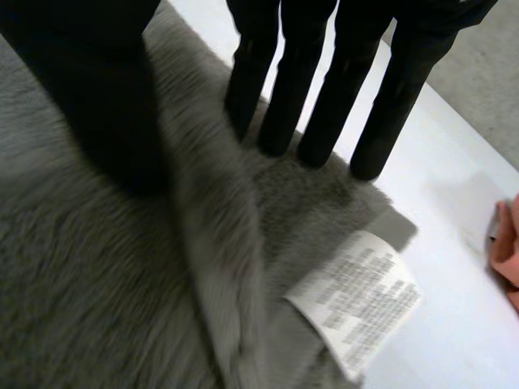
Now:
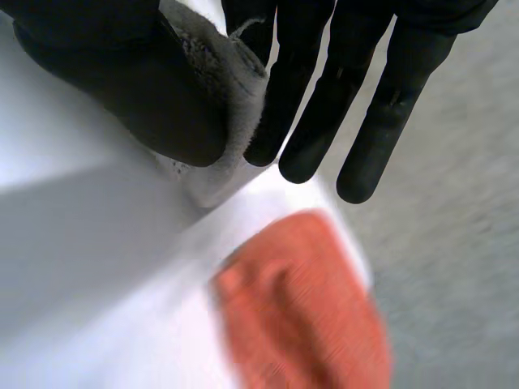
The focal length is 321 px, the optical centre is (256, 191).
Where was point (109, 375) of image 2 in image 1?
[476, 332]
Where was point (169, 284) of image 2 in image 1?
[469, 253]
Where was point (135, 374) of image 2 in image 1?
[491, 333]
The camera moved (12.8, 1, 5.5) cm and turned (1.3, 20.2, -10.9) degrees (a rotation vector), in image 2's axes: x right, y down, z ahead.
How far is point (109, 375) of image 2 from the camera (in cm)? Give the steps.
Same point in image 1: (476, 332)
Lens distortion: small
Without the rotation = (476, 332) rotated by (-1.3, -20.2, 10.9) degrees = (314, 345)
Parallax in x = 314 − 109 = 205 px
Pixels from centre = 314 − 256 = 58 px
Depth = (focal length × move right − pixels from centre × move ahead) / parallax = (321 × 12.8 − 58 × 5.5) / 205 = (4108.8 − 319) / 205 = 3789.8 / 205 = 18.5 cm
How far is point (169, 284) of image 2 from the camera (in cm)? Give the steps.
Same point in image 1: (469, 253)
Lens distortion: small
Without the rotation = (469, 253) rotated by (-1.3, -20.2, 10.9) degrees = (320, 276)
Parallax in x = 320 − 169 = 151 px
Pixels from centre = 320 − 256 = 64 px
Depth = (focal length × move right − pixels from centre × move ahead) / parallax = (321 × 12.8 − 64 × 5.5) / 151 = (4108.8 − 352) / 151 = 3756.8 / 151 = 24.9 cm
